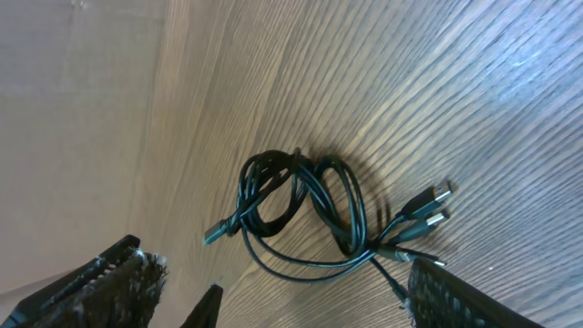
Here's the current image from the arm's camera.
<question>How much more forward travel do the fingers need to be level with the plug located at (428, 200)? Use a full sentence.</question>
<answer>The plug located at (428, 200) lies ahead of the gripper tips, along the gripper axis, by 0.122 meters.</answer>
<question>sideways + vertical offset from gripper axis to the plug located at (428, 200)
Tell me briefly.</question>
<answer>You'd move 0.106 meters to the right and 0.049 meters down.</answer>
